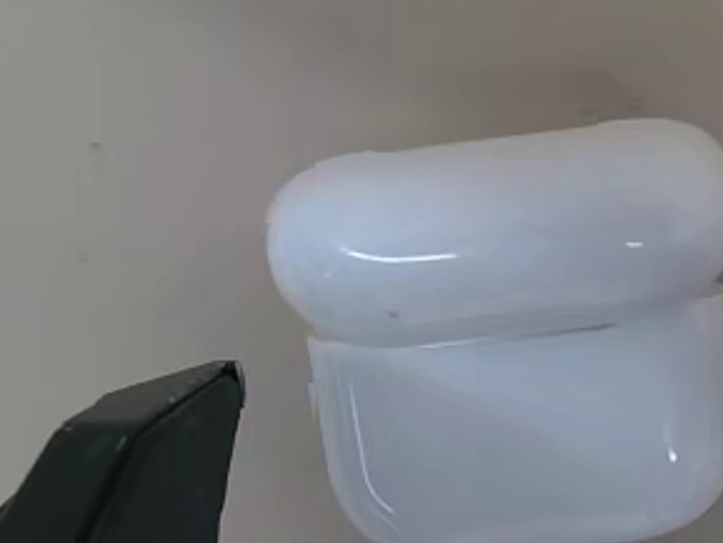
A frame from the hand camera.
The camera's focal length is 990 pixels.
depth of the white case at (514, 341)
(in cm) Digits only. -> 10.9
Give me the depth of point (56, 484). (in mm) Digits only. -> 73
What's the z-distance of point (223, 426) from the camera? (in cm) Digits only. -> 10.1
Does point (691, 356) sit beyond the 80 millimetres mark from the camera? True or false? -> True.
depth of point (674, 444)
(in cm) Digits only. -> 10.7
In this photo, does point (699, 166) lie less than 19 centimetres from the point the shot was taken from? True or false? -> True.
